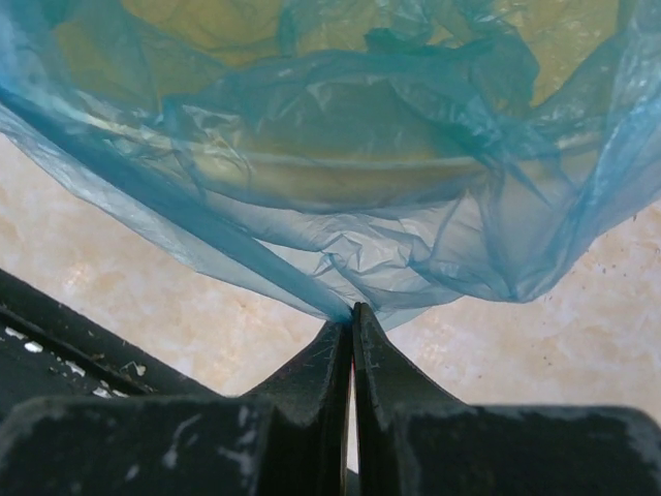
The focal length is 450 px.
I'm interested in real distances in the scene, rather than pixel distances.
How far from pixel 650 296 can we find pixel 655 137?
0.109 meters

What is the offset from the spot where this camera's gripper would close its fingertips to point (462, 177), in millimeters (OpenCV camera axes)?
(71, -64, 114)

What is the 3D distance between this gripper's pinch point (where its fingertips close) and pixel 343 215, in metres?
0.109

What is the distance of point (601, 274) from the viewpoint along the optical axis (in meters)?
0.298

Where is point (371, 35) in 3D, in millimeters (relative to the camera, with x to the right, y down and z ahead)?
(25, -129, 269)

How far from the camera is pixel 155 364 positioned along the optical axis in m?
0.326

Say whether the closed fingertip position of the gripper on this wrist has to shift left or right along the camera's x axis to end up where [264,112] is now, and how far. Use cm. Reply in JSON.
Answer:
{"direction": "left", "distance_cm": 4.6}

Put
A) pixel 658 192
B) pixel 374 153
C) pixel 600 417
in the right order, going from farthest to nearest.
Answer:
pixel 658 192
pixel 374 153
pixel 600 417

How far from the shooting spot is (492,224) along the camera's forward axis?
0.878 feet

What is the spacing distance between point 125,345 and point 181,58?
0.198 m

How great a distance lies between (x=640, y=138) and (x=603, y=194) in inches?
1.64

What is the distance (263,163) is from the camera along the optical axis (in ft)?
0.841

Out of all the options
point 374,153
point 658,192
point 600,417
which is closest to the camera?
point 600,417

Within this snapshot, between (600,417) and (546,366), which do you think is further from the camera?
(546,366)

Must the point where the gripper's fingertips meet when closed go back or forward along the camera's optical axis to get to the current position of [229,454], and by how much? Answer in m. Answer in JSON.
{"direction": "back", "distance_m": 0.117}

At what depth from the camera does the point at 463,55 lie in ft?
0.872

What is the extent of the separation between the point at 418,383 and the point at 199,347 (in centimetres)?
26.6

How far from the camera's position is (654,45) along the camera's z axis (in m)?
0.266

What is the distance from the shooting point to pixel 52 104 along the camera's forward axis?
0.264 metres

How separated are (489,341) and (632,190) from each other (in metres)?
0.141

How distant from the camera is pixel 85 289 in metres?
0.325

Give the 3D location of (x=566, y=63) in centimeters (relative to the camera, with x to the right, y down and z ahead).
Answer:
(14.8, -11.6, 26.8)

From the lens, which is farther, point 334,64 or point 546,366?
point 546,366

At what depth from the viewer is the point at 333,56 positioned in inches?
10.58

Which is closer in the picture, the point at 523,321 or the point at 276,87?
the point at 276,87

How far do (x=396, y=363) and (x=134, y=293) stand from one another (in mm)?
274

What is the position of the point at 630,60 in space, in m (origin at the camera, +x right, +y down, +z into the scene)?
(0.189, -0.119, 0.266)
